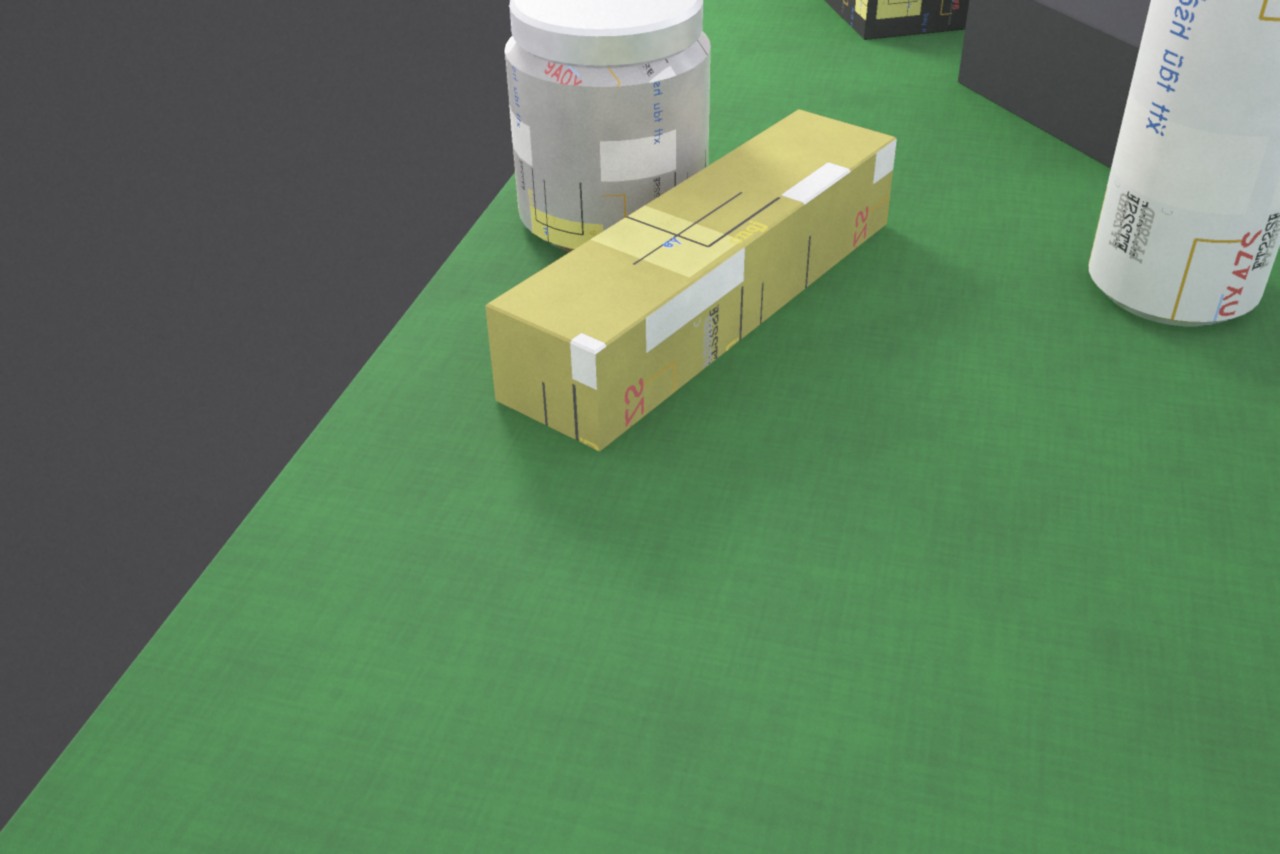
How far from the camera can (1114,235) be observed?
18.27 inches

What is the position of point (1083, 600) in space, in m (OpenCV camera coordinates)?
(0.127, 0.050, 0.358)

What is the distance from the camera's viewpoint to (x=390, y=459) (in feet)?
1.357

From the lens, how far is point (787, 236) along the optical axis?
464 millimetres

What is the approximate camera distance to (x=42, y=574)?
67.66 inches

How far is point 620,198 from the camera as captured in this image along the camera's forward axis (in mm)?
492

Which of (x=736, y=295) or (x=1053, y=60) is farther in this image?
(x=1053, y=60)

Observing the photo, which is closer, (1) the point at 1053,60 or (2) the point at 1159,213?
(2) the point at 1159,213

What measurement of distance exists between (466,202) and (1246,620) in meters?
2.324

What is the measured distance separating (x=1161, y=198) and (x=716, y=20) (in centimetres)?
35.6

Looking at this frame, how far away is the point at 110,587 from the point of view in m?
1.697

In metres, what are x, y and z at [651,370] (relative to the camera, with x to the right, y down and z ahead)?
(0.004, -0.019, 0.421)

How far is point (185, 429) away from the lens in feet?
6.467

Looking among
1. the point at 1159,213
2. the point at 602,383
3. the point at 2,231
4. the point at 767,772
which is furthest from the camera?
the point at 2,231

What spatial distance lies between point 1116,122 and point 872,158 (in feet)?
0.456

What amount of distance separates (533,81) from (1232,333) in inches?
10.95

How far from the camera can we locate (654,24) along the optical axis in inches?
18.07
